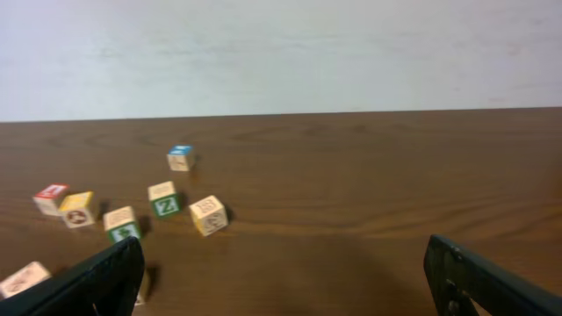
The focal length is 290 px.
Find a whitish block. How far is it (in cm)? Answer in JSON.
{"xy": [209, 218], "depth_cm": 31.9}
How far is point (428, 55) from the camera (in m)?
0.521
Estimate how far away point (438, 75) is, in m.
0.536
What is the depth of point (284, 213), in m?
0.353
